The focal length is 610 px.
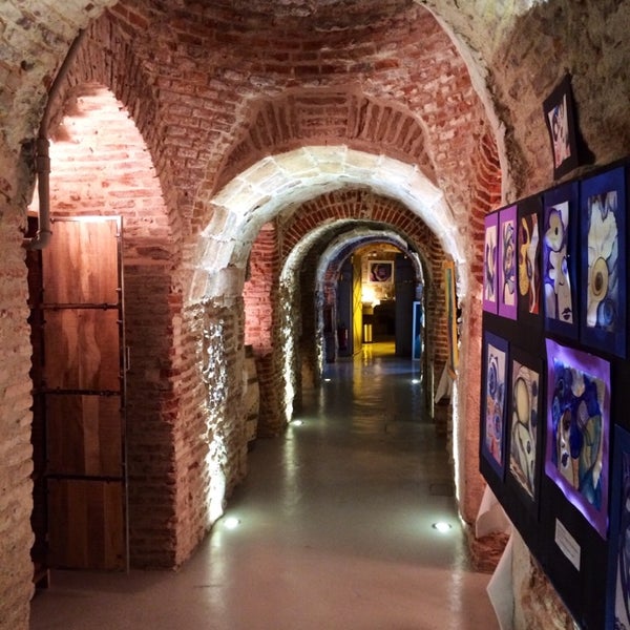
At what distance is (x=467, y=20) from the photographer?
2.83 m

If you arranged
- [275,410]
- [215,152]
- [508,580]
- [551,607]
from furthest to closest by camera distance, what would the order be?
[275,410], [215,152], [508,580], [551,607]

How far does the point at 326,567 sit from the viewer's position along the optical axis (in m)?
5.20

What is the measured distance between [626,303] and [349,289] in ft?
59.4

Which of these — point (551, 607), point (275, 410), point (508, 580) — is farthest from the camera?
point (275, 410)

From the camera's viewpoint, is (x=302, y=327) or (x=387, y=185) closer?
(x=387, y=185)

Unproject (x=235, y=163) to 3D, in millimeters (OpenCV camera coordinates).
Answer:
(-688, -1318, 5285)

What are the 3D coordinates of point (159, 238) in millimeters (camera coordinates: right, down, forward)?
(-1263, -617, 4930)

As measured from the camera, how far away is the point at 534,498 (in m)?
2.43

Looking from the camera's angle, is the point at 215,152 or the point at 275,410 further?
the point at 275,410

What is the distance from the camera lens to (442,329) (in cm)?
909

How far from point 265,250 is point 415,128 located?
4.33 m

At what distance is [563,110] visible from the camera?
225 cm

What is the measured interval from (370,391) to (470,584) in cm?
810

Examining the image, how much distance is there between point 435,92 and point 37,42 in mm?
2861

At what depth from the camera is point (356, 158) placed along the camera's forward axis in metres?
5.54

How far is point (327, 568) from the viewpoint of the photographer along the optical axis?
204 inches

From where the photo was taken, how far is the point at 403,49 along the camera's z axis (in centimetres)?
457

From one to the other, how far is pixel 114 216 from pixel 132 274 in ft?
2.00

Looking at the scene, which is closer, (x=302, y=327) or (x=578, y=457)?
(x=578, y=457)

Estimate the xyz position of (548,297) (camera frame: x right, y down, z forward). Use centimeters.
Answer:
(87, -6, 226)

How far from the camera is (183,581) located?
497 cm

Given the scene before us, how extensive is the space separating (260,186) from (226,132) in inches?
38.6
